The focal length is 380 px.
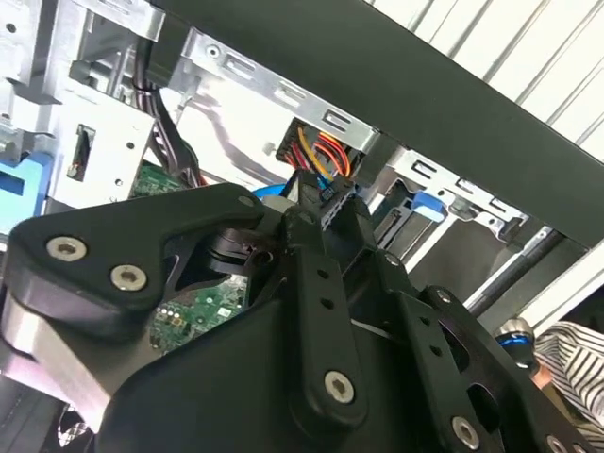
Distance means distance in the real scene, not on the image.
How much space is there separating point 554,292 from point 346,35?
45.7cm

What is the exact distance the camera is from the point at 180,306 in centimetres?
41.3

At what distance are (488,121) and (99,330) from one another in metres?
0.156

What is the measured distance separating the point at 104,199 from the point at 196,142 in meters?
0.167

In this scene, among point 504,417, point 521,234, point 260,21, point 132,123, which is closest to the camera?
point 504,417

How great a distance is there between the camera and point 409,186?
19.1 cm

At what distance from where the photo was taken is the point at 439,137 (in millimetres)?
156

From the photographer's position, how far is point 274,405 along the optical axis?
0.206ft

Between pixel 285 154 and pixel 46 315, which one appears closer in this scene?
pixel 46 315

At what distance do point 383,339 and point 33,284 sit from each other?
0.073 m

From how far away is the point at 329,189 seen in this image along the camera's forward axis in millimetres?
152

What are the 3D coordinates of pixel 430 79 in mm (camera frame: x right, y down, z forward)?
(50, -56, 144)

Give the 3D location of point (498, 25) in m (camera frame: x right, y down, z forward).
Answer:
(0.157, -0.157, 0.292)

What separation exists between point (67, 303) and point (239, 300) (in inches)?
14.05

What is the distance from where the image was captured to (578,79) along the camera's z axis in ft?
1.038

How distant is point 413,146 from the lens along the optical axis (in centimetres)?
15.8

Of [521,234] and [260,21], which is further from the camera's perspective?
[521,234]

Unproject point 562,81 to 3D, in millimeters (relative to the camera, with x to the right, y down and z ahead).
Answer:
(224, -123, 317)

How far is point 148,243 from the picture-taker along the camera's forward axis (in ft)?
0.256

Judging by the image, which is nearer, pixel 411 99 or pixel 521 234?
pixel 411 99

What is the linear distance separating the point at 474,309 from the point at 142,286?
201mm

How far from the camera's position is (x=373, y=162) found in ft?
0.545

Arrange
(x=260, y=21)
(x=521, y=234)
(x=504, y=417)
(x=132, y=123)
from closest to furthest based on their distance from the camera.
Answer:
(x=504, y=417), (x=260, y=21), (x=132, y=123), (x=521, y=234)
